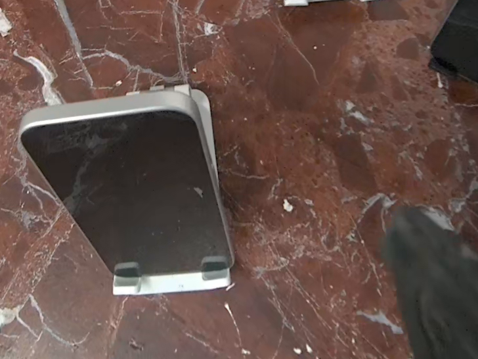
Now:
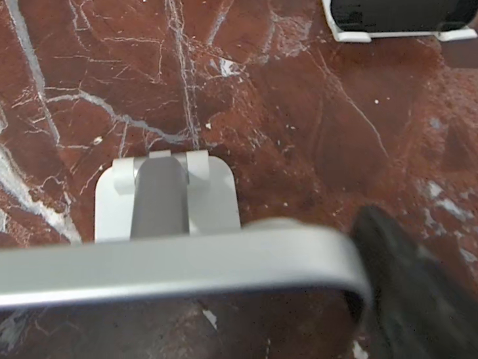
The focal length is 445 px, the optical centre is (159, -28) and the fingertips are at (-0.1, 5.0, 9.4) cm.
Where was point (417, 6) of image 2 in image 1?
out of view
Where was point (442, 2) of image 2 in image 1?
out of view
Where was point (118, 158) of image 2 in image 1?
[130, 92]
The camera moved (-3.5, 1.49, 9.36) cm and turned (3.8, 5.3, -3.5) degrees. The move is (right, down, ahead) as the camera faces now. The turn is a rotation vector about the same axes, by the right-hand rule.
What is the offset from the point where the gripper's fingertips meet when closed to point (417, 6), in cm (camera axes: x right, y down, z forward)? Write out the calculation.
Same point in image 1: out of view, so can't triangulate
Depth by eye ≈ 22.7 cm
Right of the camera = (x − centre x) × depth ÷ focal length = (417 − 159) × 22.7 ÷ 445 = 13.2 cm
Down from the camera = (y − centre y) × depth ÷ focal length = (6 − (-28)) × 22.7 ÷ 445 = 1.7 cm
From the fingertips = (right, down, depth) − fingertips = (13.2, 1.7, 22.7) − (-0.1, 5.0, 9.4) = (13.3, -3.3, 13.3) cm
Between the fingers? no
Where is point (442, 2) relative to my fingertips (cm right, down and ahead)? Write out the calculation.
Same point in image 1: out of view, so can't triangulate
Depth by eye ≈ 22.4 cm
Right of the camera = (x − centre x) × depth ÷ focal length = (442 − 159) × 22.4 ÷ 445 = 14.2 cm
Down from the camera = (y − centre y) × depth ÷ focal length = (2 − (-28)) × 22.4 ÷ 445 = 1.5 cm
From the fingertips = (right, down, depth) − fingertips = (14.2, 1.5, 22.4) − (-0.1, 5.0, 9.4) = (14.3, -3.5, 13.0) cm
Between the fingers? no
